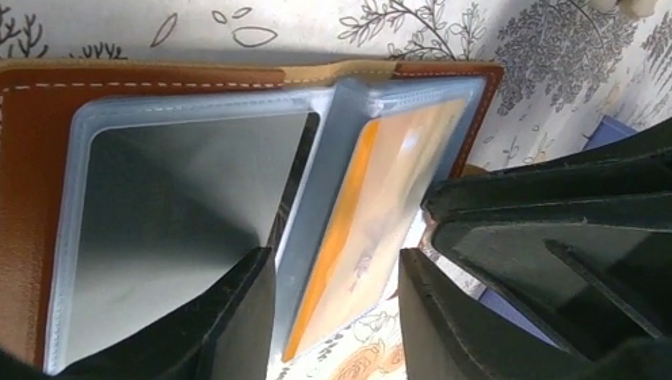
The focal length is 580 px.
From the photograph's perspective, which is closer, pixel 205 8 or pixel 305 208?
pixel 205 8

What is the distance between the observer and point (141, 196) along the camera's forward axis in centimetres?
11.3

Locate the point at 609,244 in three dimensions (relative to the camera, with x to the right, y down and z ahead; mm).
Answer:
(83, 16, 174)

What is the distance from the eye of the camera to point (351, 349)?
0.831 feet

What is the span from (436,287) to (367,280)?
0.291 feet

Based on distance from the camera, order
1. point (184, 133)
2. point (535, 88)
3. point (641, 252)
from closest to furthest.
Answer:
point (184, 133) < point (641, 252) < point (535, 88)

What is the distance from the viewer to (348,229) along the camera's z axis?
0.16 metres

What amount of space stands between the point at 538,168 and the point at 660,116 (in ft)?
0.81

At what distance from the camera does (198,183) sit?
0.12 m

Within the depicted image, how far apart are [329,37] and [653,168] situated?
0.12m

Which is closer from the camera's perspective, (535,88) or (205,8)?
(205,8)

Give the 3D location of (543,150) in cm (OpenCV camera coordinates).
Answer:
(9.9, -1.9, 27.4)

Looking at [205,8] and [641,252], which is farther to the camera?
[641,252]

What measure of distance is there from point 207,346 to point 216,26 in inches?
2.52

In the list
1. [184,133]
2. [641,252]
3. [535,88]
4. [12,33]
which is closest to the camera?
[12,33]

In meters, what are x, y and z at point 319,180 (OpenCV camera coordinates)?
(-0.004, -0.002, 0.147)

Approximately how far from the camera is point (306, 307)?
17.2 cm

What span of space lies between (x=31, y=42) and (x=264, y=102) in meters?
0.04

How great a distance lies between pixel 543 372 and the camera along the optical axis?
71 mm

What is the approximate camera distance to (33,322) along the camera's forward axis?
0.374 ft

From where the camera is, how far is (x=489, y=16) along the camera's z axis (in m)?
0.18

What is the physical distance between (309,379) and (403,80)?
0.14 m

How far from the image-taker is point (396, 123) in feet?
0.49
